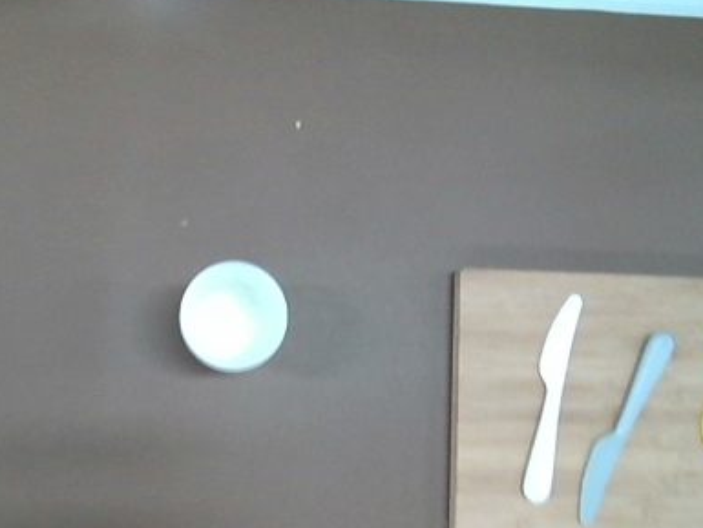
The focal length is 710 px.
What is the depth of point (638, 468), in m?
0.586
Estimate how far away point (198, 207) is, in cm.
58.6
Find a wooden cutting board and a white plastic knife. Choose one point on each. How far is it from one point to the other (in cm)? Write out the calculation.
Wooden cutting board: at (678, 506), depth ≈ 58.7 cm
White plastic knife: at (559, 338), depth ≈ 58.3 cm
Difference in the image plane ≈ 17.4 cm
Depth difference = 58.7 - 58.3 = 0.4 cm
Distance = √(difference in the image plane² + depth difference²) = √(17.4² + 0.4²) = 17.4 cm
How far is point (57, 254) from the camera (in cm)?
57.8
